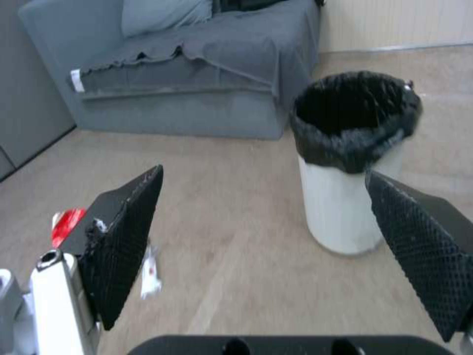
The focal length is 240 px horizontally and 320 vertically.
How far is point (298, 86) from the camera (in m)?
0.846
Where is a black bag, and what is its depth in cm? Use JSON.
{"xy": [350, 116], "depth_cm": 60.7}
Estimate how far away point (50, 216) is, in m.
1.011
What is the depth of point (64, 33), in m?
1.344
